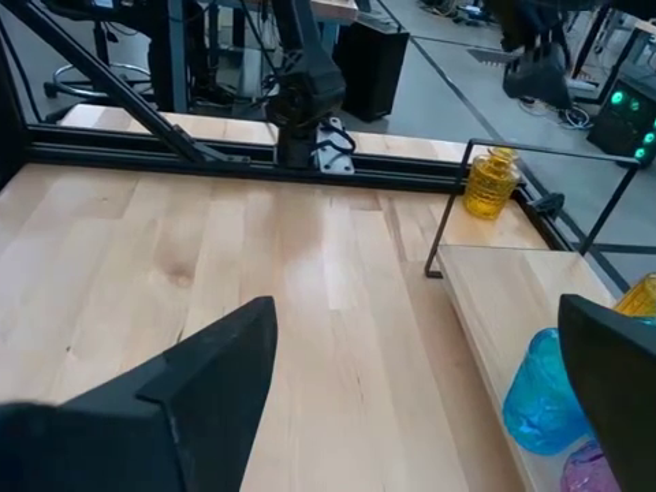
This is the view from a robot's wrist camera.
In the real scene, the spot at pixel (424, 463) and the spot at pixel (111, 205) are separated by 45.9 centimeters, point to point.
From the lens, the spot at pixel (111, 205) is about 56.6 centimeters away.
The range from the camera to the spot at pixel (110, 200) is 57.3 centimeters.
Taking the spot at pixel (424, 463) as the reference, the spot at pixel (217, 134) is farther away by 37.8 centimeters.
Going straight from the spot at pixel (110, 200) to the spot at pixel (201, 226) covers 11.9 centimeters.
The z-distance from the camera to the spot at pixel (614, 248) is 214.2 centimeters.
